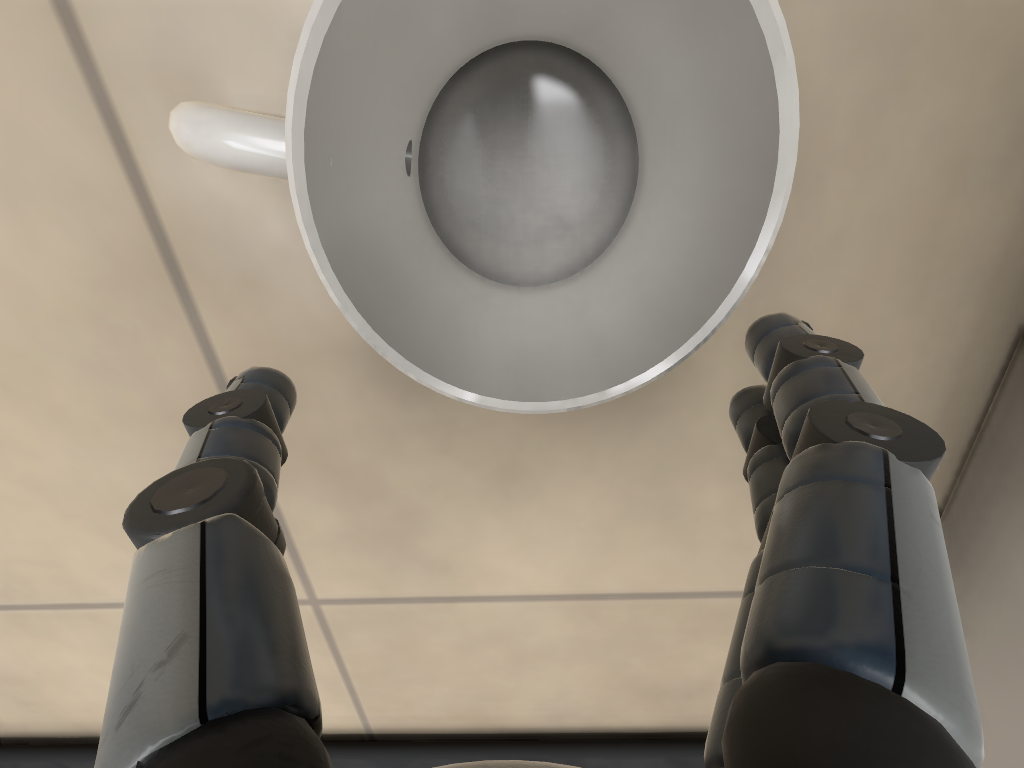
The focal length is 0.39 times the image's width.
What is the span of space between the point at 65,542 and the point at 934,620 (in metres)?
0.371

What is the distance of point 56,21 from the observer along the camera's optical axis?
13.3 centimetres

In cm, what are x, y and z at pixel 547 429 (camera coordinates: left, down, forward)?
(-1.7, 2.2, 20.5)

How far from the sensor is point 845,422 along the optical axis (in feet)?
0.226

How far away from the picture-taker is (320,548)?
0.811 feet

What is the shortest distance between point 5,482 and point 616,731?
1.447 feet

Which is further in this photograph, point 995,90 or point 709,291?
point 995,90

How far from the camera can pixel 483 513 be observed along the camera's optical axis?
233 mm

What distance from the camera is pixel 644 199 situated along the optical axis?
5.47 inches

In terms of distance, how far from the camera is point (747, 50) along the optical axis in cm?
6.8

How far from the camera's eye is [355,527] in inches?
9.40

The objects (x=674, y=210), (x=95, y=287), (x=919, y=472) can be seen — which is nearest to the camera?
(x=919, y=472)

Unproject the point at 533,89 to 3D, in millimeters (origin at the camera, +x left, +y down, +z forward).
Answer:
(-7, -94, 135)

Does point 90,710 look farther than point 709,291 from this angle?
Yes

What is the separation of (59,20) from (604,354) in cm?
19.8

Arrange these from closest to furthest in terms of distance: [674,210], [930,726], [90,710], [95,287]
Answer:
[930,726] < [674,210] < [95,287] < [90,710]

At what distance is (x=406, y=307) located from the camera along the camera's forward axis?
103 millimetres

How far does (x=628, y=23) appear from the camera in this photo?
94mm

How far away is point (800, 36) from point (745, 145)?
97 millimetres

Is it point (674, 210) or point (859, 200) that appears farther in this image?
point (859, 200)

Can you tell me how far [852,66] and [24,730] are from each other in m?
0.689

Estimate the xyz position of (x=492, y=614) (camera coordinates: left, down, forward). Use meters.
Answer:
(0.013, 0.149, 0.275)

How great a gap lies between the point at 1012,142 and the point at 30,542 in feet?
1.626
